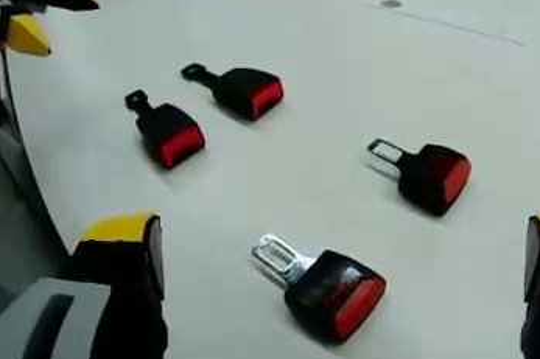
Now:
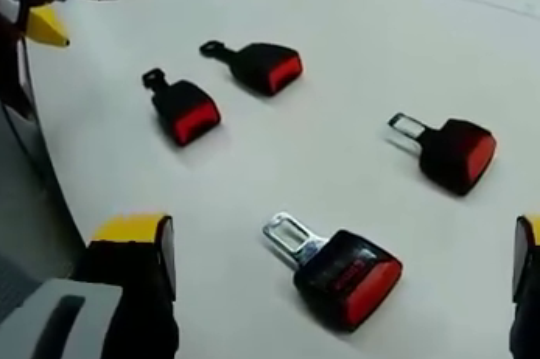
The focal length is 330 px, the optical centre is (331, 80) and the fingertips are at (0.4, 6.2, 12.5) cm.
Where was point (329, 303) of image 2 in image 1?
[318, 319]
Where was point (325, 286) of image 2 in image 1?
[314, 303]
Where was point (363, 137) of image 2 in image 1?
[343, 162]
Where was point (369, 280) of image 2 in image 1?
[356, 296]
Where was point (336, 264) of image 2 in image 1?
[325, 282]
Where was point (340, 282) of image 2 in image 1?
[328, 298]
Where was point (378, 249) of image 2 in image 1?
[363, 267]
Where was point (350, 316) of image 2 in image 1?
[339, 330]
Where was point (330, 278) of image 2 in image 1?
[319, 296]
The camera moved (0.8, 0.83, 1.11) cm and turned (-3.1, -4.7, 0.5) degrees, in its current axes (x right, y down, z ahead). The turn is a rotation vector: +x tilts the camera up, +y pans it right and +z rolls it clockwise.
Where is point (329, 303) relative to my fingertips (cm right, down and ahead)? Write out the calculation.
Same point in image 1: (318, 319)
Lens distortion: too large to triangulate
Depth by eye ≈ 15.1 cm
Right of the camera ≈ -0.2 cm
Down from the camera ≈ 12.3 cm
Offset = (right, down, depth) - fingertips = (-0.2, 12.3, 15.1) - (0.4, 6.2, 12.5) = (-0.6, 6.1, 2.6) cm
Between the fingers? no
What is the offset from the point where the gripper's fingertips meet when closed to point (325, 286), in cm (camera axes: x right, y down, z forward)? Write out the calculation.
Same point in image 1: (314, 303)
Lens distortion: too large to triangulate
Depth by eye ≈ 15.6 cm
Right of the camera ≈ -0.4 cm
Down from the camera ≈ 11.4 cm
Offset = (right, down, depth) - fingertips = (-0.4, 11.4, 15.6) - (0.4, 6.2, 12.5) = (-0.8, 5.2, 3.1) cm
Between the fingers? no
